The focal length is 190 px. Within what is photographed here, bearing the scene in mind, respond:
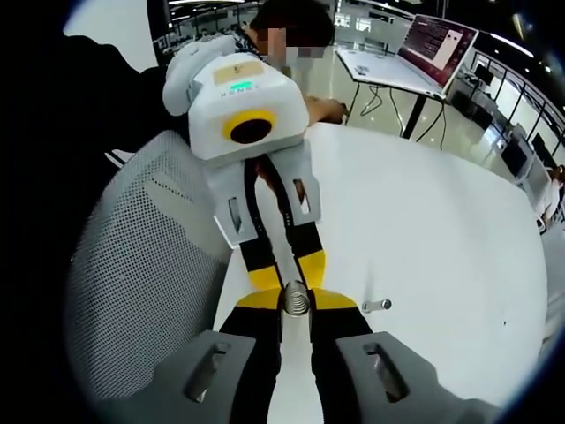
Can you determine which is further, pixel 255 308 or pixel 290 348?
pixel 290 348

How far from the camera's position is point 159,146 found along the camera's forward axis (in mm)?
164

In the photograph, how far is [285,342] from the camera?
189 millimetres

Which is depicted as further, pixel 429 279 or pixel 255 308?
pixel 429 279

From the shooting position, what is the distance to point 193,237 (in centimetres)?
23.0

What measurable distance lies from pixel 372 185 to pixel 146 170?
34.8 cm

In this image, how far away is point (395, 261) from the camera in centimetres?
24.1

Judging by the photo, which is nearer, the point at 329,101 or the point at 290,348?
the point at 290,348

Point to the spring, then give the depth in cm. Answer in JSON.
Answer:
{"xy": [297, 301], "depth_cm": 11.0}

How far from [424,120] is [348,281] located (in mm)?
2620

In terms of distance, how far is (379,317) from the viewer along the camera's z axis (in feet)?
0.653

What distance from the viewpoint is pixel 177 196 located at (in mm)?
206

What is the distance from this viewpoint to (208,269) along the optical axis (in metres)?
0.247

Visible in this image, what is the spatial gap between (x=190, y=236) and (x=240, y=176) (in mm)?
148

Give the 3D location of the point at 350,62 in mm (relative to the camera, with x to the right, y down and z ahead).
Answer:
(167, -400, 370)

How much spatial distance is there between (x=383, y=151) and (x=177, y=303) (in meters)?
0.477

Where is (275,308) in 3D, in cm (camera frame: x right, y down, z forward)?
(-0.7, 4.9, 8.4)

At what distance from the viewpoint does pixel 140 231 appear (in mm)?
157
